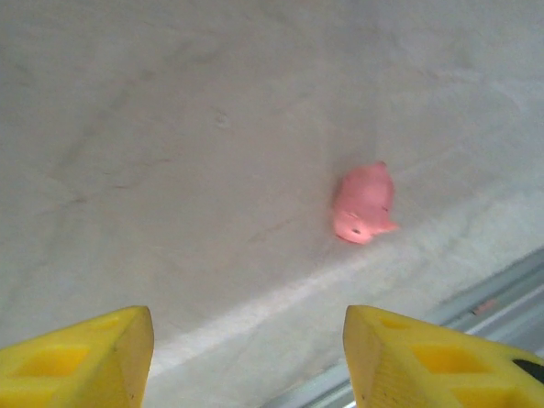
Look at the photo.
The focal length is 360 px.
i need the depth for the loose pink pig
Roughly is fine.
20 centimeters
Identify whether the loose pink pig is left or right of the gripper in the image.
Right
